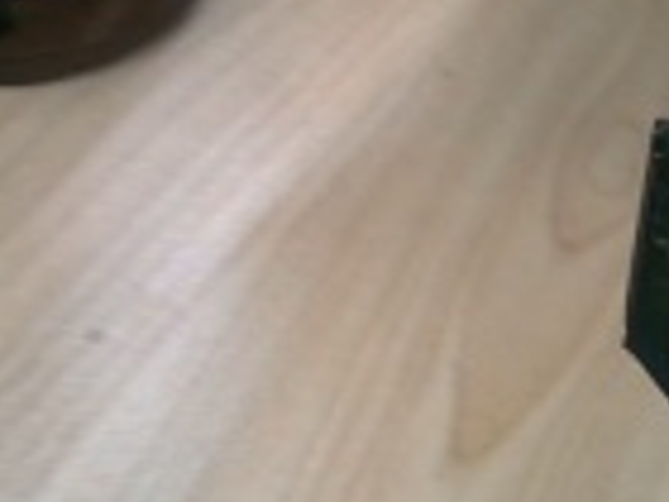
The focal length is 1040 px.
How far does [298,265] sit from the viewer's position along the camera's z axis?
20.9 cm

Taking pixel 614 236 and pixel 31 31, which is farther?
pixel 614 236

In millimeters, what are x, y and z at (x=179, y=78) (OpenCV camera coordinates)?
(-35, -38, 226)

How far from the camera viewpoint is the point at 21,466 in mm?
173

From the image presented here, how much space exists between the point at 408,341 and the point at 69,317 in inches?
2.56

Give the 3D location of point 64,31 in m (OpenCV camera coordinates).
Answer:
(-0.057, -0.046, 0.211)

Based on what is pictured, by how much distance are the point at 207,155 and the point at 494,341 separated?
68 mm

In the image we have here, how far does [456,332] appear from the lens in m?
0.211

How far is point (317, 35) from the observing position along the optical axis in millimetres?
245

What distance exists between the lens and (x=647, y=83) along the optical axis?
26.6cm

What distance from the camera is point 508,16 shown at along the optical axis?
266mm

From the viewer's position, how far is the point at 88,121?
0.697ft

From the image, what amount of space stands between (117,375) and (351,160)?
72 millimetres

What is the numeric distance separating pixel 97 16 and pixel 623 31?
13.7 centimetres

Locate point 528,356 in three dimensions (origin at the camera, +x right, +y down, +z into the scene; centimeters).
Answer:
(3.6, 2.0, 21.3)

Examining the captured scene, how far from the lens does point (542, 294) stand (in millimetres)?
222

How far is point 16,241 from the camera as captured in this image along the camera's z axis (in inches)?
7.63

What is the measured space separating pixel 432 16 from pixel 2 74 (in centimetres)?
10.8
